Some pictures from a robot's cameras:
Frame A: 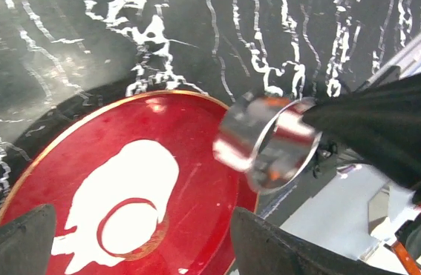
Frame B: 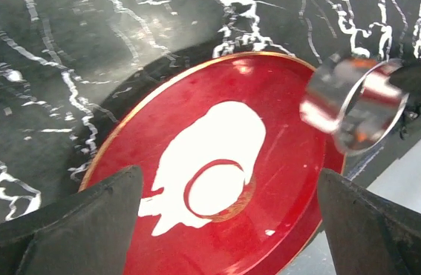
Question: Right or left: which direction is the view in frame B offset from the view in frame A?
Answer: left

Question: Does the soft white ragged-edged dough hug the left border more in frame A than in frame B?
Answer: yes

